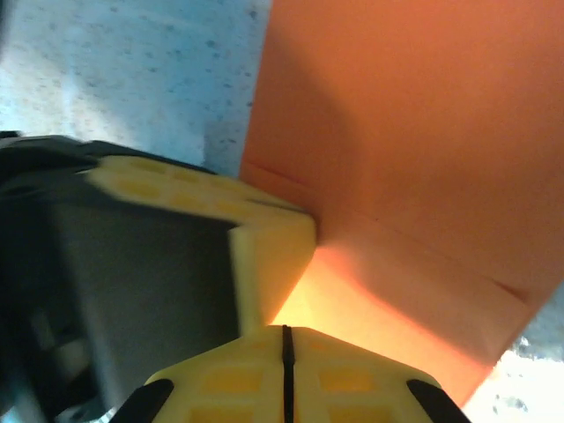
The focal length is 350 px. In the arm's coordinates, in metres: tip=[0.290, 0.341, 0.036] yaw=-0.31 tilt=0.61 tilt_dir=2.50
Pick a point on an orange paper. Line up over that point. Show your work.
Orange paper: at (414, 132)
Going straight down, the gripper lands at: (334, 299)
Offset right in the image ≈ 0.022 m
Offset up in the image ≈ 0.054 m
Image right, in the arm's axes = (cos(yaw), sin(yaw)) = (cos(-0.31), sin(-0.31)) = (0.952, -0.305)
Image up, in the arm's axes = (-sin(yaw), cos(yaw)) = (0.305, 0.952)
Move = offset right × image right + offset up × image up = 0.022 × (0.952, -0.305) + 0.054 × (0.305, 0.952) = (0.037, 0.045) m
Goal = tip + move = (0.290, 0.341) + (0.037, 0.045) = (0.327, 0.386) m
Distance to move = √(0.037² + 0.045²) = 0.058 m
Lined up already (within 0.02 m)? 0.058 ≥ 0.02, so no
